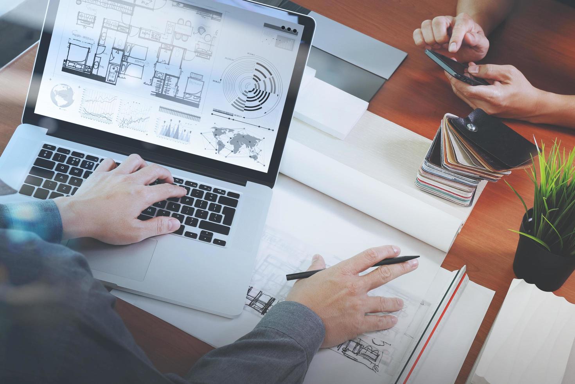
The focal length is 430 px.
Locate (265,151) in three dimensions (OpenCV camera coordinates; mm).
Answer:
(-42, -78, 819)

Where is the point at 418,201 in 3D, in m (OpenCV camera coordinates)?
(0.24, 0.02, 0.78)

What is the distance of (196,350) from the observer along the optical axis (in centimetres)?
65

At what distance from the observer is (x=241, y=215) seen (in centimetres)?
79

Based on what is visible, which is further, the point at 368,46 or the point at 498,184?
the point at 368,46

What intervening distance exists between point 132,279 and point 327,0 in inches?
35.8

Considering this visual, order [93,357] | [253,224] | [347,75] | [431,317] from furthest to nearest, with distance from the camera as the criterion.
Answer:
[347,75] → [253,224] → [431,317] → [93,357]

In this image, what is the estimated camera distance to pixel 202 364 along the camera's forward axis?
1.94 feet

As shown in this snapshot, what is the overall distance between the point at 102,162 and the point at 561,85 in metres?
1.13

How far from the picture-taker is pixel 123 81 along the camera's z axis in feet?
2.64

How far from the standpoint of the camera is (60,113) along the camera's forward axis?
0.82m

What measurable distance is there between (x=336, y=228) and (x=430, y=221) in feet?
0.57

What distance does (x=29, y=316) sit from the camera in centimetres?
42

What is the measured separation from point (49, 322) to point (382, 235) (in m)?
0.58

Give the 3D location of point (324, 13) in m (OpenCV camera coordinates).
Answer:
(0.10, -0.48, 1.16)

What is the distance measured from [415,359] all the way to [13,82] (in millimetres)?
959

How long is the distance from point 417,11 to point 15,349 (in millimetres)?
1222

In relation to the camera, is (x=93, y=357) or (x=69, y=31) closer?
(x=93, y=357)

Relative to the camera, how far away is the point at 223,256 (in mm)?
735

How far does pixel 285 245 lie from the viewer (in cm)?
79

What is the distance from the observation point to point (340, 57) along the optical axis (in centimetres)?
104

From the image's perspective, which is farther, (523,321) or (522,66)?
(522,66)

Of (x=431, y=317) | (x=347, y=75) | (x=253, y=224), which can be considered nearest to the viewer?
(x=431, y=317)
